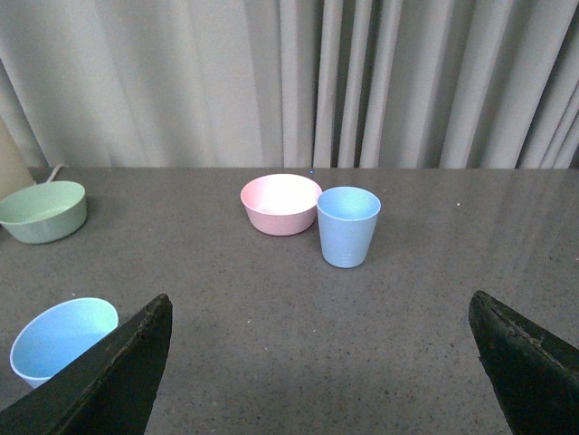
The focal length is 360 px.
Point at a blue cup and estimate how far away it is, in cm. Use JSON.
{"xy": [348, 210], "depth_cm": 47.8}
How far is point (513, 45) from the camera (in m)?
0.583
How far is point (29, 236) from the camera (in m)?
0.496
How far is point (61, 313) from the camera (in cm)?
31.3
